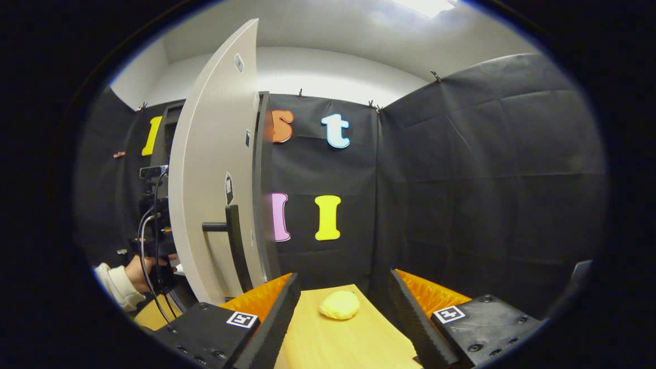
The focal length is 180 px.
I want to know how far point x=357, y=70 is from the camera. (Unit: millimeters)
1223 mm
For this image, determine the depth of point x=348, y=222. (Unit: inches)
39.1 in
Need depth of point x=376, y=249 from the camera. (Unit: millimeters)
1000 mm
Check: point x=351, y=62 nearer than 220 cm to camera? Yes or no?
yes
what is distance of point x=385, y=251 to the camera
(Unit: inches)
36.2 in
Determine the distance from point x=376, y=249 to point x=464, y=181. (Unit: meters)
0.705 m
